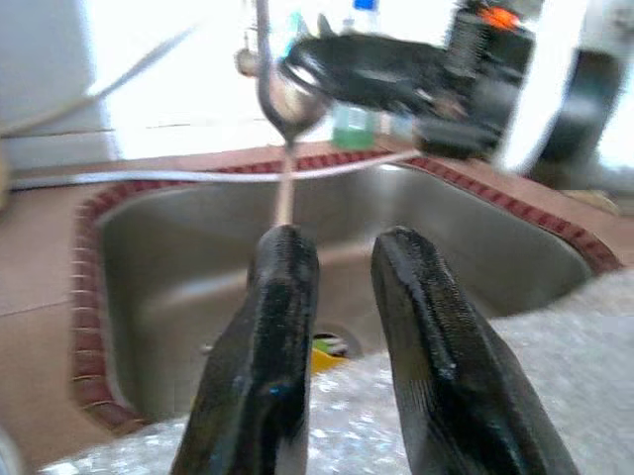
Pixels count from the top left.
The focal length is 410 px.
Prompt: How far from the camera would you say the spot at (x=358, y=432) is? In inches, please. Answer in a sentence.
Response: The range from the camera to the spot at (x=358, y=432) is 6.1 in.

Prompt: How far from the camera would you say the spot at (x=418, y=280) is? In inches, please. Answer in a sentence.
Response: The range from the camera to the spot at (x=418, y=280) is 2.9 in.

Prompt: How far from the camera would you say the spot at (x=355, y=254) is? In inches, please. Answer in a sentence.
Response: The range from the camera to the spot at (x=355, y=254) is 23.0 in.

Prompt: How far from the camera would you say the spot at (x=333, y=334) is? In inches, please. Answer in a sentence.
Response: The range from the camera to the spot at (x=333, y=334) is 18.2 in.

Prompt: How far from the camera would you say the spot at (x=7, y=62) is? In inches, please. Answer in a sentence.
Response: The range from the camera to the spot at (x=7, y=62) is 15.4 in.

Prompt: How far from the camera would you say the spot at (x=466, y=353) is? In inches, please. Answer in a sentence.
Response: The range from the camera to the spot at (x=466, y=353) is 2.4 in.

